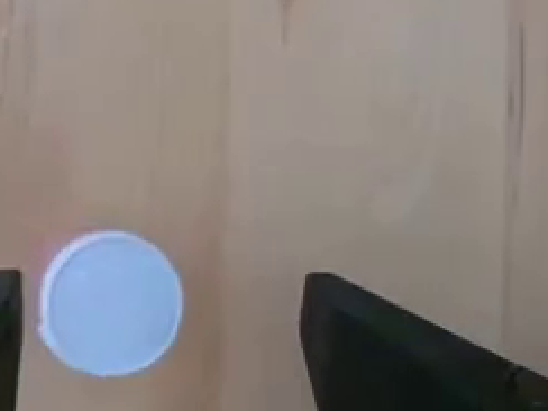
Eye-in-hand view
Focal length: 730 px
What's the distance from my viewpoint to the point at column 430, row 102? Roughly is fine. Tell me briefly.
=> Somewhere near 230 mm.
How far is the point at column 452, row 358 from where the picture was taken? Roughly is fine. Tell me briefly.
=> About 84 mm.
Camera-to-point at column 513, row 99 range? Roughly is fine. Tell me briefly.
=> Roughly 241 mm.
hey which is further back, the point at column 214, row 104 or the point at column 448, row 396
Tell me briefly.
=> The point at column 214, row 104, by depth.
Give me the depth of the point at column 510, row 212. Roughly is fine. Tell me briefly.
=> Looks like 241 mm.
